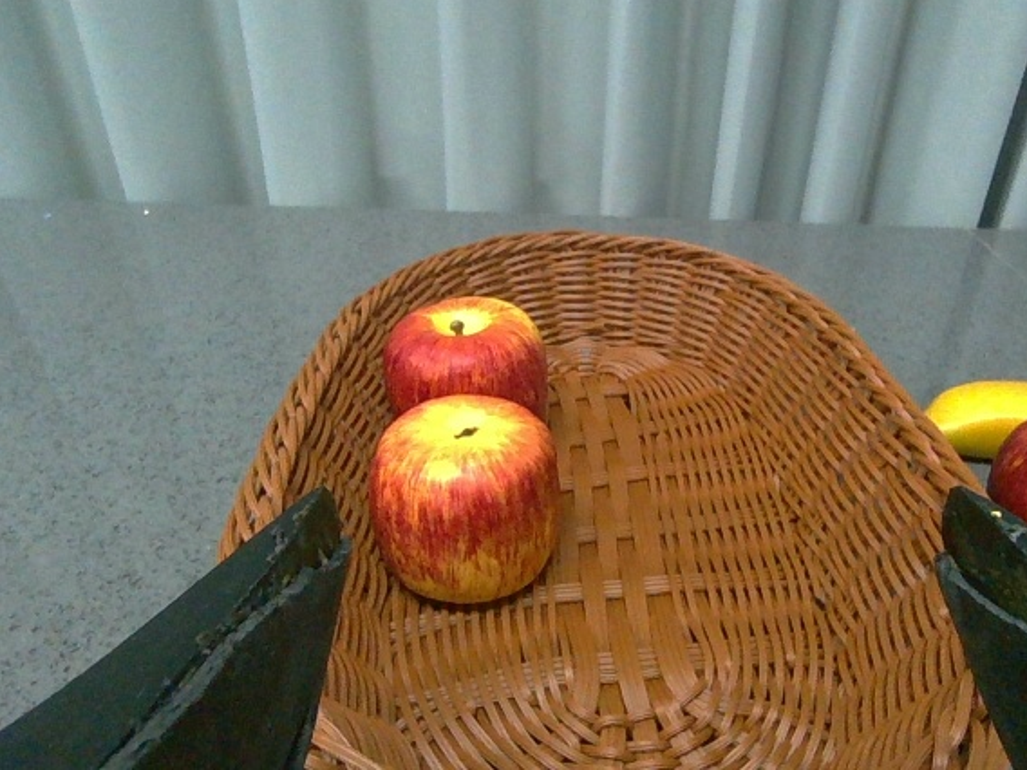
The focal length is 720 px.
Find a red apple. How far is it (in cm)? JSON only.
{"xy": [461, 344], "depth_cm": 29.9}
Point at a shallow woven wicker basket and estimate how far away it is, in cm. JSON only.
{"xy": [734, 608], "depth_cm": 26.0}
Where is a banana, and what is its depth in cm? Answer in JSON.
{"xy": [975, 416], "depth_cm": 34.6}
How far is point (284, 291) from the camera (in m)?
0.503
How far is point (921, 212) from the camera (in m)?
0.657
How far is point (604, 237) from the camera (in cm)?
41.8
